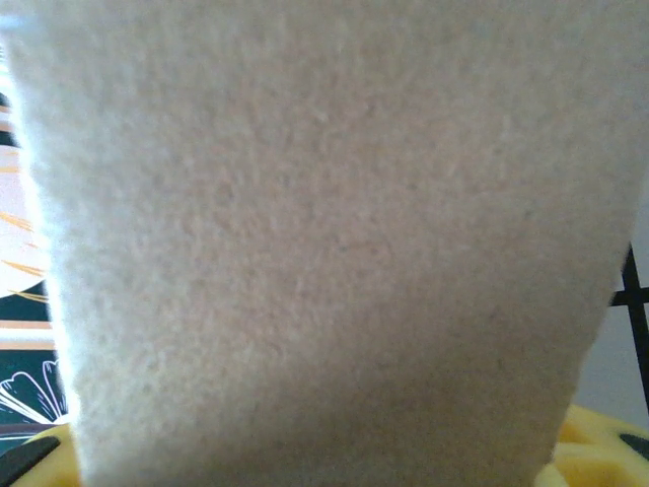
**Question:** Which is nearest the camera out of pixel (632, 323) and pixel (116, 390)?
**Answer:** It looks like pixel (116, 390) is nearer.

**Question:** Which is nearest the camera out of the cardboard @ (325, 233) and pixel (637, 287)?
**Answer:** It looks like the cardboard @ (325, 233) is nearer.

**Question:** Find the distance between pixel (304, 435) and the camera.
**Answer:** About 6.1 centimetres from the camera.

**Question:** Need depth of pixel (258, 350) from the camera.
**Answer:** The camera is 5.6 centimetres from pixel (258, 350).

